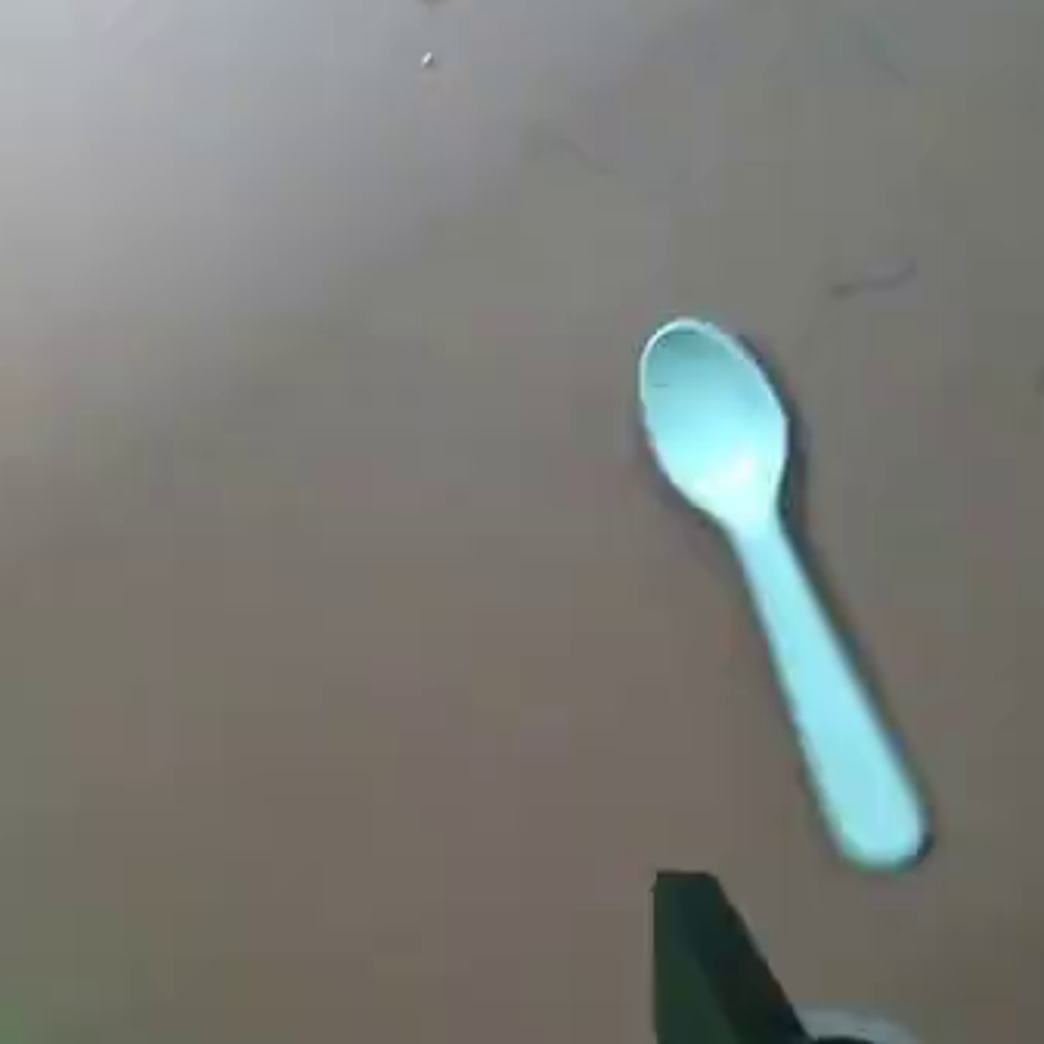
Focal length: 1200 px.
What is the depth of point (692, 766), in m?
0.338
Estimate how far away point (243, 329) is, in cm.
35.7
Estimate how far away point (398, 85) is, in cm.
32.3
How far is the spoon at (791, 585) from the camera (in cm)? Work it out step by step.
Physical size ≈ 15.7 cm
Endpoints: (670, 327), (919, 857)
Size in the image = √((919 − 670)² + (857 − 327)²) = 586 px
Depth = focal length × physical size / size in the image = 1200 × 15.7 / 586 = 32.2 cm
